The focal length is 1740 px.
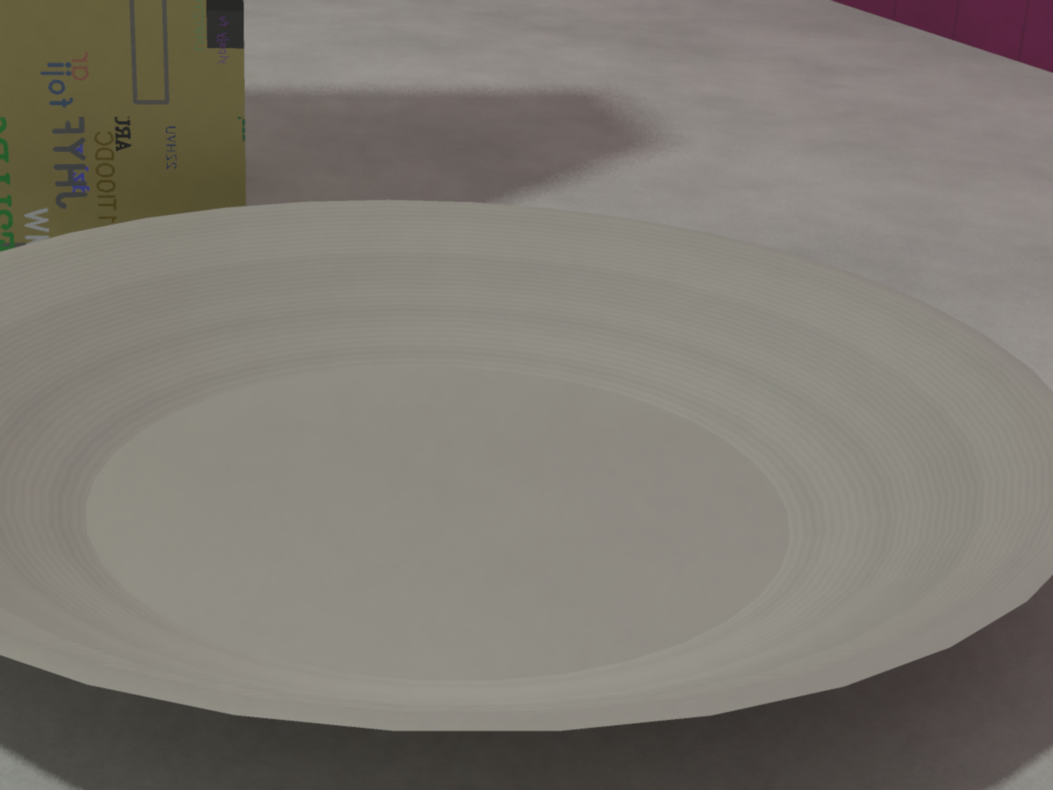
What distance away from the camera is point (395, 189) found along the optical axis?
1.447 feet

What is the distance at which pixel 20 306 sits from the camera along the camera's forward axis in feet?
0.973

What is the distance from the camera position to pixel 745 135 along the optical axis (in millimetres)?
512

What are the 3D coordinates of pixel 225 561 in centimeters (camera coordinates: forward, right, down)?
(24.7, -4.3, 2.4)

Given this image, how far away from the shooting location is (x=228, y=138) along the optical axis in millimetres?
352

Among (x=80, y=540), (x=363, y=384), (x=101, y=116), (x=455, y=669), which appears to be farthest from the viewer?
(x=101, y=116)

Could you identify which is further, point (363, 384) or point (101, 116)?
point (101, 116)

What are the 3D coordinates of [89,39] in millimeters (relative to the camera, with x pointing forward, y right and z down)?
(338, -85, -69)

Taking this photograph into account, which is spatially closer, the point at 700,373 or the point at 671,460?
the point at 671,460

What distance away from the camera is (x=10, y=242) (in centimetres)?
35.0

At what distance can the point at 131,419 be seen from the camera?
0.945 ft

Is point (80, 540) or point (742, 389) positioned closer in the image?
point (80, 540)

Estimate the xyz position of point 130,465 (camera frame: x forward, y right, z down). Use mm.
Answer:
(274, -63, 11)

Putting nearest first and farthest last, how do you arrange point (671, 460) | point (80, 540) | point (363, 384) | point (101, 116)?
point (80, 540), point (671, 460), point (363, 384), point (101, 116)

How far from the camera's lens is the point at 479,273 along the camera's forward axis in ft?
1.104

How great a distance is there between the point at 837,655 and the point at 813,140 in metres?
0.332

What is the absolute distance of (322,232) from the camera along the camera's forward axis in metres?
0.338

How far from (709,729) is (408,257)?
144 millimetres

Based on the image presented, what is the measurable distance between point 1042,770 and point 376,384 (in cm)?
14.0

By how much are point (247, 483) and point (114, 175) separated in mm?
105

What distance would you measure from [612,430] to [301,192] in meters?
0.164

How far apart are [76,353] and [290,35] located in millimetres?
341

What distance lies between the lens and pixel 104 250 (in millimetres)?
317
